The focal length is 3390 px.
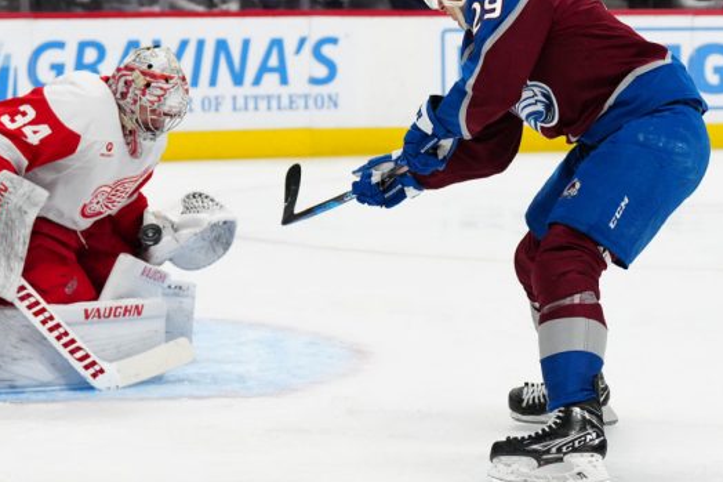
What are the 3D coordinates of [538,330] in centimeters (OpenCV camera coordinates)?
(31, 16, 599)

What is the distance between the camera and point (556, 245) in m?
5.97

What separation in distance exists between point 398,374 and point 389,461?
1.60 metres

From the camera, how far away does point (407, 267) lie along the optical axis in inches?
440

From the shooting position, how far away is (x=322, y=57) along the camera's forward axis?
1828 centimetres

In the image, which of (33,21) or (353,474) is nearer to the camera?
(353,474)

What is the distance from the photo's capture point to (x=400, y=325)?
9.15m

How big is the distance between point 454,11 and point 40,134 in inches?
50.0

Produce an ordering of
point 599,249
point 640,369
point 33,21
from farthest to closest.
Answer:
point 33,21
point 640,369
point 599,249

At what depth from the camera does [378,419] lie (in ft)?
23.0

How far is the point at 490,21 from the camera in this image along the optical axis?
19.6 feet

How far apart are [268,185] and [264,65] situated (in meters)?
2.35

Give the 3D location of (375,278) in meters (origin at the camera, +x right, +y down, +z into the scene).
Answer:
(0.05, 0.12, 10.73)

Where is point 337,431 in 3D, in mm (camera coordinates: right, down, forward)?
(-48, 381, 6783)

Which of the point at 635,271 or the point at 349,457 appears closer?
the point at 349,457

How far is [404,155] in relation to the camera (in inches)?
258

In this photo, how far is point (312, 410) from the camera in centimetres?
714

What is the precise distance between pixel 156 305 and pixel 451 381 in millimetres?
701

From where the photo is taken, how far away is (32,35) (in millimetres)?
17392

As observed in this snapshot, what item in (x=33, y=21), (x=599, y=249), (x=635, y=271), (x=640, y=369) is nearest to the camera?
(x=599, y=249)

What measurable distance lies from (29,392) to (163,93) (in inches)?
28.7

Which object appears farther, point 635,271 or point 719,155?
point 719,155

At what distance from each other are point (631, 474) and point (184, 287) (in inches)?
89.0
